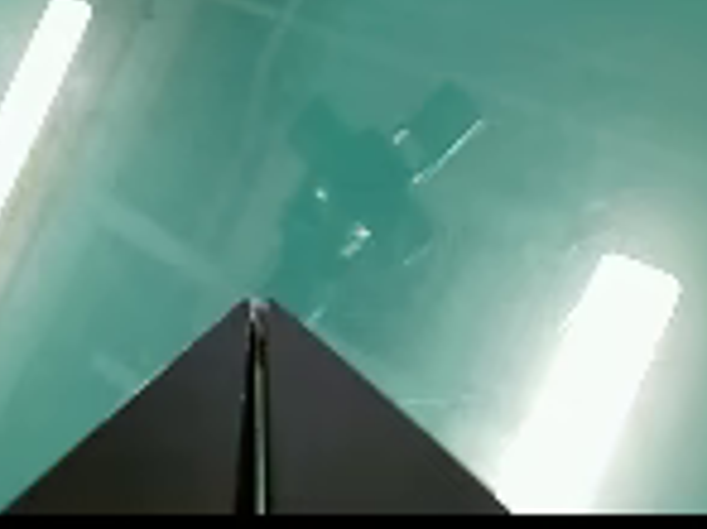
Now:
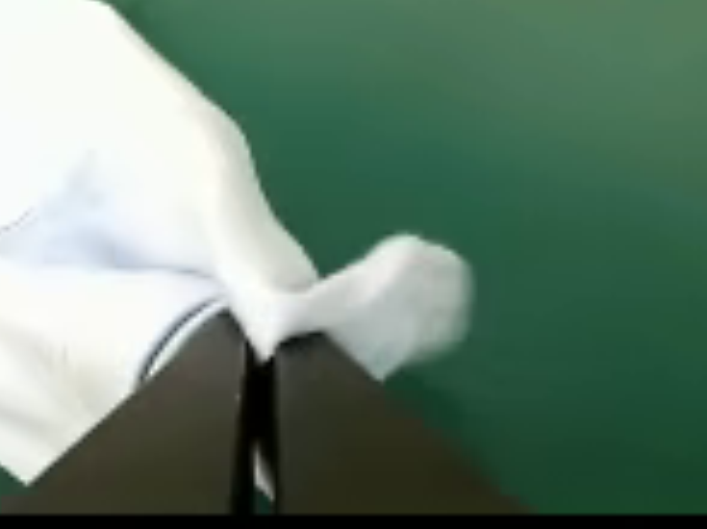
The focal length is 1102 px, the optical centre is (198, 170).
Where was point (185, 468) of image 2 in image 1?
on the gripper
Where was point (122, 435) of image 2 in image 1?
on the gripper
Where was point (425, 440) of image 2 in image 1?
on the gripper
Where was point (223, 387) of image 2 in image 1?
on the gripper
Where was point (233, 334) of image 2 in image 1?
on the gripper
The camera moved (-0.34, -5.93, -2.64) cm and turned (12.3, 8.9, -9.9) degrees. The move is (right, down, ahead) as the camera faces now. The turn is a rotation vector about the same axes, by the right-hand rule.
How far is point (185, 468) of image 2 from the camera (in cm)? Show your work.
In image 1: it moves with the camera, so can't triangulate
Estimated depth: about 11.5 cm
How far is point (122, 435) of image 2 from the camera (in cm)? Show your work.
In image 1: it moves with the camera, so can't triangulate
Estimated depth: about 12.1 cm
